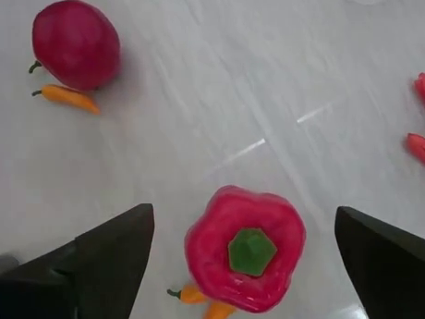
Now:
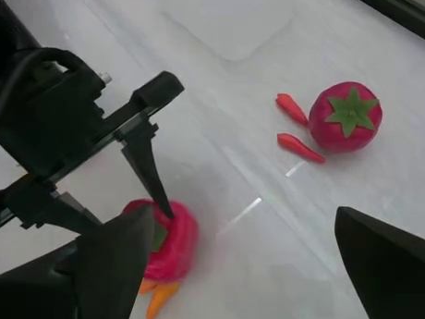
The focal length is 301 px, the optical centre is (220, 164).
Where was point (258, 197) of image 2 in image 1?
hidden
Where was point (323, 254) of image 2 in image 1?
out of view
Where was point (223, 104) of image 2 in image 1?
[334, 68]
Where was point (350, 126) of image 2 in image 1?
out of view
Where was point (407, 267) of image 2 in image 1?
on the gripper
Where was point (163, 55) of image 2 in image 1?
out of view
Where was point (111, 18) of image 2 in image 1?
out of view
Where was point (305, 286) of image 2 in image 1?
out of view
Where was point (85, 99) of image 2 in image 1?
moved
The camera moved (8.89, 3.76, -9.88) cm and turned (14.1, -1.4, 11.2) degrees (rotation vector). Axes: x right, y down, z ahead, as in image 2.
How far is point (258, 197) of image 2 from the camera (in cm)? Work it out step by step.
Match in image 1: hidden, so can't triangulate
Estimated depth ≈ 31.9 cm
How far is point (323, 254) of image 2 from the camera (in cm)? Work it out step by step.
Match in image 1: out of view, so can't triangulate
Estimated depth ≈ 28.8 cm
